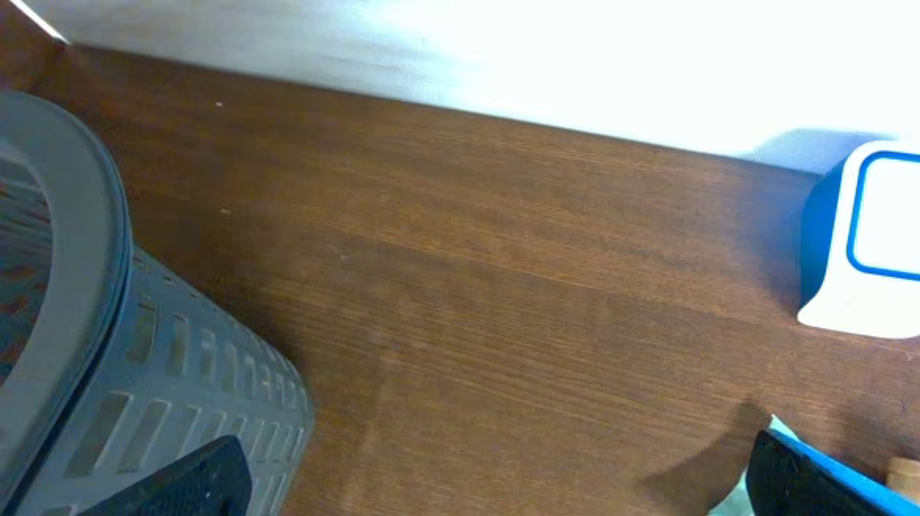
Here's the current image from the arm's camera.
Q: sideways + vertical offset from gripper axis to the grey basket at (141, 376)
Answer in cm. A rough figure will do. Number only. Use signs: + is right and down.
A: [-13, 4]
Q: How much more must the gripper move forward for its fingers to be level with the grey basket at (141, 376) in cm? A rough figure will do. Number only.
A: 8
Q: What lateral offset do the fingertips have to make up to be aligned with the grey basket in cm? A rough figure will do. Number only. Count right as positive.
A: -13
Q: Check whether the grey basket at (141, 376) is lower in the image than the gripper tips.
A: no
